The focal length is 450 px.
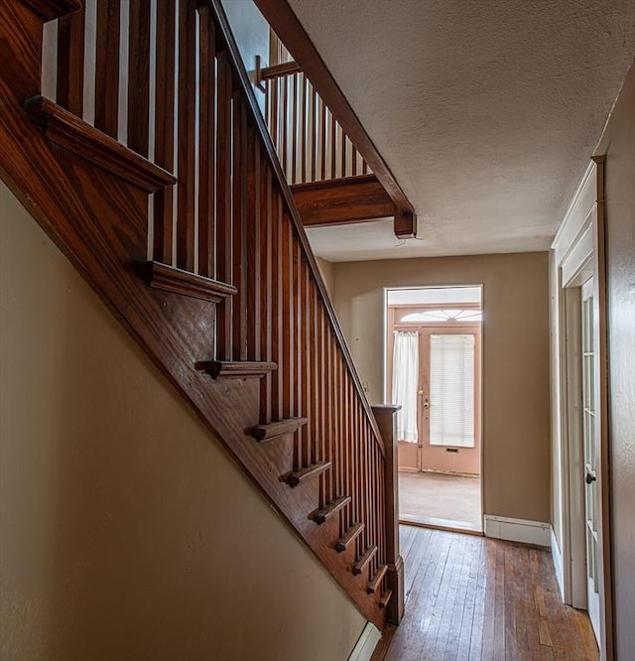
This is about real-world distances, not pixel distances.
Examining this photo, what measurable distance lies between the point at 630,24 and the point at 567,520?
2.61 m

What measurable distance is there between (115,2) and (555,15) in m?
1.02

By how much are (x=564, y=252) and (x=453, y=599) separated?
2.27 metres

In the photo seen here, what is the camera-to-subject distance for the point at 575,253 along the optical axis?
7.75 ft

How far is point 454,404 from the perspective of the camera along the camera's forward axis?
6.17m

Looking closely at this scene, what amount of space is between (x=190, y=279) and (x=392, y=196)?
5.71 ft

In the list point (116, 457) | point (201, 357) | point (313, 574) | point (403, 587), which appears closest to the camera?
point (116, 457)

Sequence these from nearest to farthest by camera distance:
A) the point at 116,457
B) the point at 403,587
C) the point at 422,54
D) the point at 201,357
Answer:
the point at 116,457
the point at 201,357
the point at 422,54
the point at 403,587

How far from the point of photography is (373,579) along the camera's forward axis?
2295mm

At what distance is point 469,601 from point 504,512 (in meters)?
1.15

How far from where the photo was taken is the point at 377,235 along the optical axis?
3.41 meters

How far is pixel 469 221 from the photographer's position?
9.66 ft

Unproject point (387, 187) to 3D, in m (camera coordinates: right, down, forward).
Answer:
(0.36, -0.74, 2.32)

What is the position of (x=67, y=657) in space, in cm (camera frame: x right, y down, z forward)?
(-42, 55, 75)

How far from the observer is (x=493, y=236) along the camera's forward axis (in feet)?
10.9

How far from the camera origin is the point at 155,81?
38.1 inches

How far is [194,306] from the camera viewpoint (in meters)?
1.03

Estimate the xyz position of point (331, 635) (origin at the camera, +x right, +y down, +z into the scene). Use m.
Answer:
(0.06, 1.26, 1.85)

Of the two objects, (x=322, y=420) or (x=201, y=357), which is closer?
(x=201, y=357)

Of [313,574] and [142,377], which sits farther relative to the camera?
[313,574]

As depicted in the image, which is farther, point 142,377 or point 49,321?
point 142,377

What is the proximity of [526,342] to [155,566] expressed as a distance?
11.6 ft

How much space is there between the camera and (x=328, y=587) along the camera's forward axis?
183 cm
